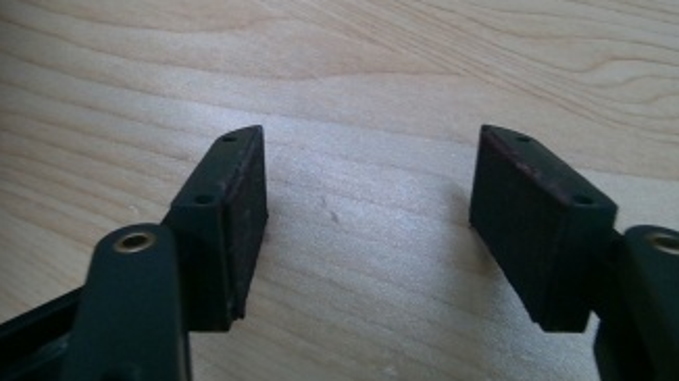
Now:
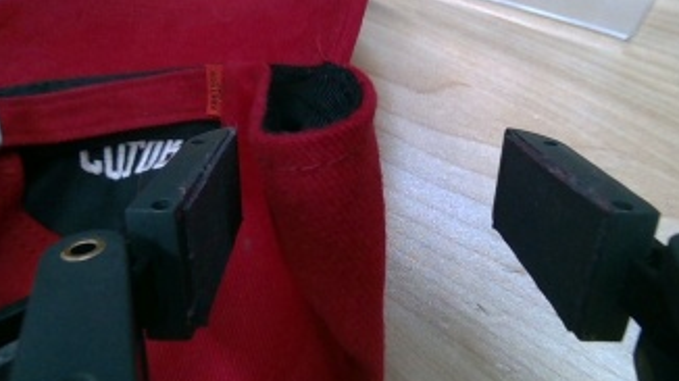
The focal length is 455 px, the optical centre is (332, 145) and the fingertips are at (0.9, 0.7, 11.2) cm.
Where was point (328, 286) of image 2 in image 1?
out of view
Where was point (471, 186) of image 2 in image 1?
[137, 76]
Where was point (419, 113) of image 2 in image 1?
[88, 7]
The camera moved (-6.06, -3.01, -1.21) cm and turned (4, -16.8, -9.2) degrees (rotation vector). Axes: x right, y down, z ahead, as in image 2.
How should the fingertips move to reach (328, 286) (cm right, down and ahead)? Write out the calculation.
Same point in image 1: out of view, so can't triangulate
Depth ~ 9.4 cm
Right of the camera = (x - centre x) * depth / focal length = (328 - 332) * 9.4 / 455 = -0.1 cm
Down from the camera = (y - centre y) * depth / focal length = (286 - 145) * 9.4 / 455 = 2.9 cm
From the fingertips = (right, down, depth) - fingertips = (-0.1, 2.9, 9.4) - (0.9, 0.7, 11.2) = (-1.0, 2.2, -1.8) cm
Is that point where the fingertips would close? maybe
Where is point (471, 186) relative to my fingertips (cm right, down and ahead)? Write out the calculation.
Same point in image 1: (137, 76)
Lens distortion: small
With the camera's turn undone = (137, 76) rotated by (-4, 16.8, 9.2) degrees = (291, 94)
Disparity in x = 291 - 471 = -180 px
Pixels from centre = 291 - 332 = -41 px
Depth = (focal length * move right - pixels from centre * move ahead) / disparity = (455 * (-6.06) - (-41) * (-1.21)) / (-180) = (-2757.3 - 49.61) / (-180) = -2806.91 / (-180) = 15.6 cm
Right of the camera = (x - centre x) * depth / focal length = (471 - 332) * 15.6 / 455 = 4.8 cm
Down from the camera = (y - centre y) * depth / focal length = (186 - 145) * 15.6 / 455 = 1.4 cm
From the fingertips = (right, down, depth) - fingertips = (4.8, 1.4, 15.6) - (0.9, 0.7, 11.2) = (3.9, 0.7, 4.4) cm
Is that point where the fingertips would close? no
